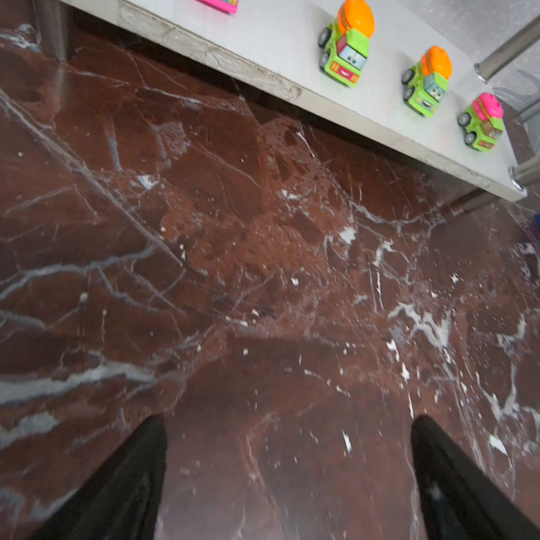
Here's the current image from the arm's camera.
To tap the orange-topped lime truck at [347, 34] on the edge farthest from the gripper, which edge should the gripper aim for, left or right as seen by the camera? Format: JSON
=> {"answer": "right"}
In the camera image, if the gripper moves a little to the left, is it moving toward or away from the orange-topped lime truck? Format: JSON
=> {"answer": "away from"}
